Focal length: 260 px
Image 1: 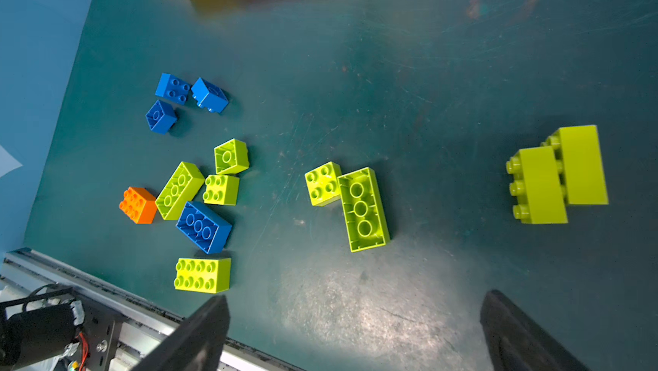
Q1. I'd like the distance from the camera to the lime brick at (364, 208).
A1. Approx. 9.1 in

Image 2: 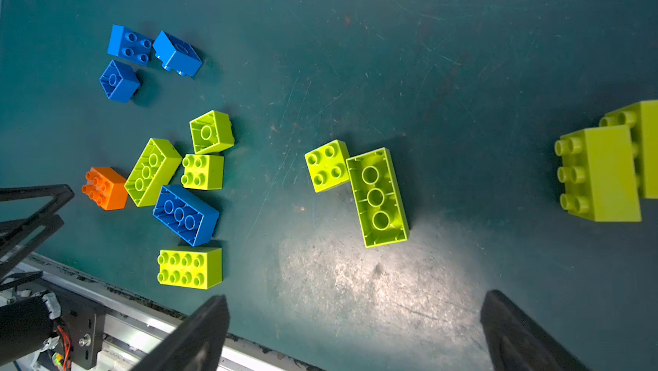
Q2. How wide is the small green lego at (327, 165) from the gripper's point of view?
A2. Approx. 1.2 in

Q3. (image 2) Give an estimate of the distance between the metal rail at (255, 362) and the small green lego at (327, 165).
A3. Approx. 7.4 in

